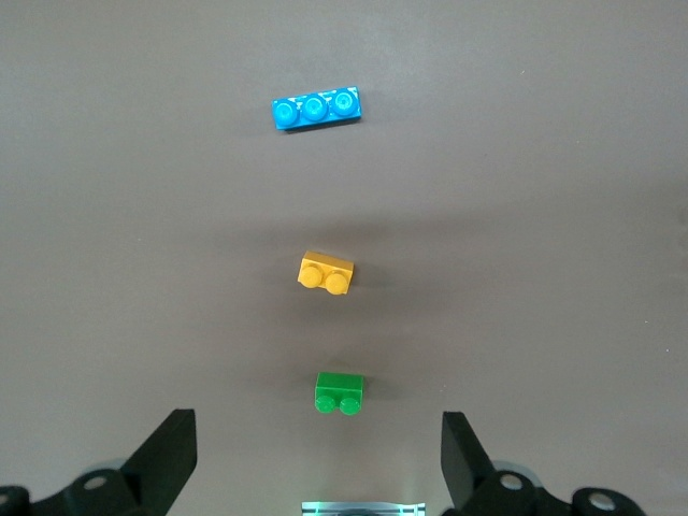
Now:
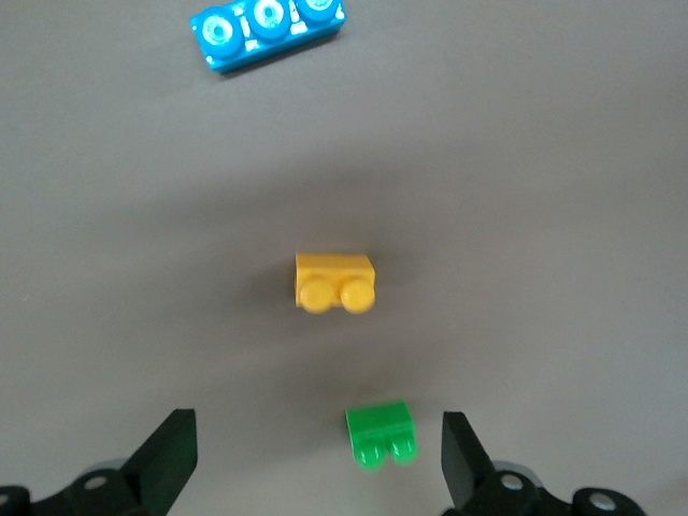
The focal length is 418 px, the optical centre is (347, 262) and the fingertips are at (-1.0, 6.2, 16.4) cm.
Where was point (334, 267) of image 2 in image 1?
[328, 263]
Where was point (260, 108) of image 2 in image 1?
[303, 155]
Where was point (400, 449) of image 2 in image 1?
[347, 403]
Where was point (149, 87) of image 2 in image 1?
[241, 131]
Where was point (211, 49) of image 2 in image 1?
[279, 120]
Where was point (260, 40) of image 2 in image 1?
[307, 119]
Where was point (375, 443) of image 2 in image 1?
[331, 395]
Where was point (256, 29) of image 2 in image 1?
[305, 114]
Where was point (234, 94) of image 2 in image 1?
[290, 143]
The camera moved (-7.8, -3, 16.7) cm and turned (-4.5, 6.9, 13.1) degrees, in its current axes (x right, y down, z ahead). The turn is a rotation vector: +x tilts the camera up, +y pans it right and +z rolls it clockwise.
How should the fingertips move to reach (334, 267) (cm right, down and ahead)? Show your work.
Match in image 1: (328, 263)
Lens distortion: small
With the camera's turn undone = (328, 263) rotated by (4.5, -6.9, -13.1) degrees = (274, 240)
Disparity in x = 274 − 334 = -60 px
Pixels from centre = 274 − 347 = -73 px
Depth = (focal length × move right − pixels from centre × move ahead) / disparity = (418 × (-7.8) − (-73) × 16.7) / (-60) = (-3260.4 − (-1219.1)) / (-60) = -2041.3 / (-60) = 34.0 cm
Right of the camera = (x − centre x) × depth / focal length = (334 − 347) × 34.0 / 418 = -1.1 cm
Down from the camera = (y − centre y) × depth / focal length = (267 − 262) × 34.0 / 418 = 0.4 cm
From the fingertips = (right, down, depth) − fingertips = (-1.1, 0.4, 34.0) − (-1.0, 6.2, 16.4) = (-0.1, -5.8, 17.6) cm
Between the fingers? no
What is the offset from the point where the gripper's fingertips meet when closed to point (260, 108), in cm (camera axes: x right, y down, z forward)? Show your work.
Match in image 1: (303, 155)
Lens distortion: small
With the camera's turn undone = (303, 155) rotated by (4.5, -6.9, -13.1) degrees = (222, 136)
Disparity in x = 222 − 260 = -38 px
Pixels from centre = 222 − 347 = -125 px
Depth = (focal length × move right − pixels from centre × move ahead) / disparity = (418 × (-7.8) − (-125) × 16.7) / (-38) = (-3260.4 − (-2087.5)) / (-38) = -1172.9 / (-38) = 30.9 cm
Right of the camera ≈ -6.4 cm
Down from the camera ≈ -11.5 cm
From the fingertips = (right, down, depth) − fingertips = (-6.4, -11.5, 30.9) − (-1.0, 6.2, 16.4) = (-5.4, -17.7, 14.5) cm
Between the fingers? no
